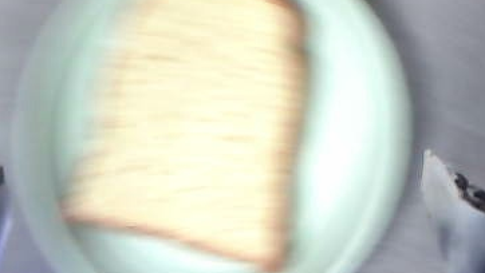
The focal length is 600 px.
Tell me whether the jaws would still fall short of the plate at <373, 95> once pushed 0.3 m along their axis. True or false?
false
Compared with the jaws, is the plate at <373, 95> on the left or the right? Answer in a sentence.
Horizontally, the plate at <373, 95> is offset from the gripper to the right.
to reach the bread at <198, 117> do the jaws go right? True or false?
false
